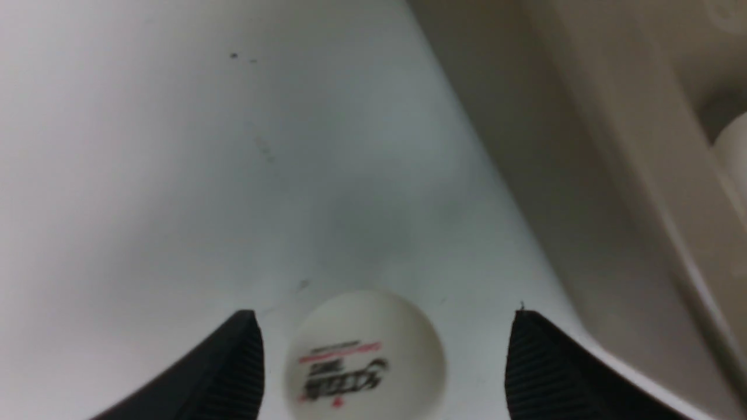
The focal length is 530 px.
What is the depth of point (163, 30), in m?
0.150
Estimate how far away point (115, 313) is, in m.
0.136
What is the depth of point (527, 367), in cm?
10.5
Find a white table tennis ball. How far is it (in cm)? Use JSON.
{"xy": [366, 362], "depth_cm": 11.2}
